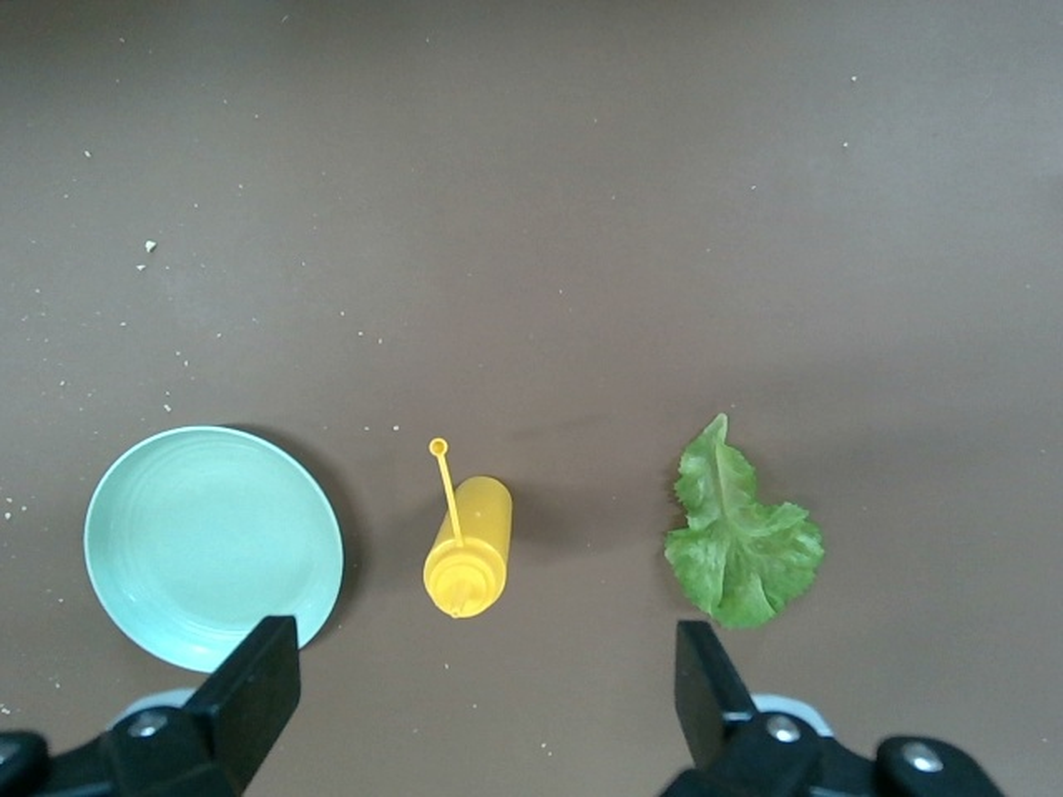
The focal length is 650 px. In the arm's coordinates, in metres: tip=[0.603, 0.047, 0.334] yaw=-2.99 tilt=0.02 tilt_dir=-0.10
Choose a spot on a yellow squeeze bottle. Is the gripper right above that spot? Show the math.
Yellow squeeze bottle: at (467, 560)
Spot straight below the gripper: (526, 430)
Gap right in the image ≈ -0.030 m
Gap up in the image ≈ -0.049 m
Image right, in the arm's axes = (cos(yaw), sin(yaw)) = (cos(-2.99), sin(-2.99)) = (-0.989, -0.151)
Image up, in the arm's axes = (-sin(yaw), cos(yaw)) = (0.151, -0.989)
Move = gap right · image right + gap up · image up = -0.030 · (-0.989, -0.151) + (-0.049) · (0.151, -0.989) = (0.022, 0.053) m
Goal = tip + move = (0.603, 0.047) + (0.022, 0.053) = (0.625, 0.100) m
Length of the move = √(0.022² + 0.053²) = 0.057 m
Lined up (within 0.02 m)? 0.057 ≥ 0.02, so no
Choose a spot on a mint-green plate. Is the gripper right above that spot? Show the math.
Mint-green plate: at (211, 535)
Spot straight below the gripper: (526, 430)
Gap right in the image ≈ -0.251 m
Gap up in the image ≈ -0.080 m
Image right, in the arm's axes = (cos(yaw), sin(yaw)) = (cos(-2.99), sin(-2.99)) = (-0.989, -0.151)
Image up, in the arm's axes = (-sin(yaw), cos(yaw)) = (0.151, -0.989)
Move = gap right · image right + gap up · image up = -0.251 · (-0.989, -0.151) + (-0.080) · (0.151, -0.989) = (0.236, 0.117) m
Goal = tip + move = (0.603, 0.047) + (0.236, 0.117) = (0.839, 0.164) m
Length of the move = √(0.236² + 0.117²) = 0.263 m
Lined up (within 0.02 m)? 0.263 ≥ 0.02, so no
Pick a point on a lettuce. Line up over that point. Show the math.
Lettuce: at (743, 557)
Spot straight below the gripper: (526, 430)
Gap right in the image ≈ 0.167 m
Gap up in the image ≈ -0.101 m
Image right, in the arm's axes = (cos(yaw), sin(yaw)) = (cos(-2.99), sin(-2.99)) = (-0.989, -0.151)
Image up, in the arm's axes = (-sin(yaw), cos(yaw)) = (0.151, -0.989)
Move = gap right · image right + gap up · image up = 0.167 · (-0.989, -0.151) + (-0.101) · (0.151, -0.989) = (-0.180, 0.075) m
Goal = tip + move = (0.603, 0.047) + (-0.180, 0.075) = (0.423, 0.122) m
Length of the move = √((-0.180)² + 0.075²) = 0.195 m
Lined up already (within 0.02 m)? 0.195 ≥ 0.02, so no
